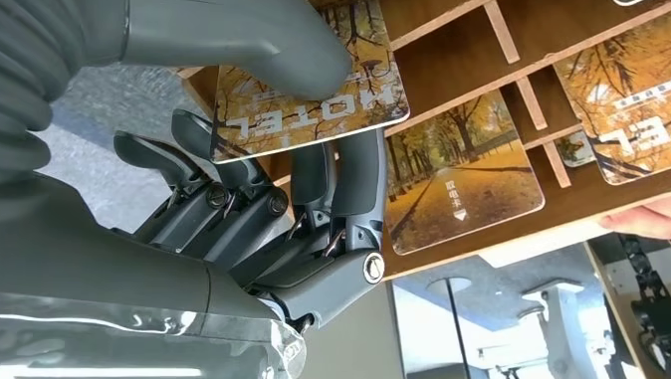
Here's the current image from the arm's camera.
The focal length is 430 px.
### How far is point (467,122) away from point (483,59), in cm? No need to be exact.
2 cm

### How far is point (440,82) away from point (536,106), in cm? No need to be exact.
3 cm

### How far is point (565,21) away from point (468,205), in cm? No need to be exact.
6 cm

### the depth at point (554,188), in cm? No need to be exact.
15 cm

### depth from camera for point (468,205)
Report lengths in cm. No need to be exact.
14 cm

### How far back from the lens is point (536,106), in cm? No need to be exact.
14 cm

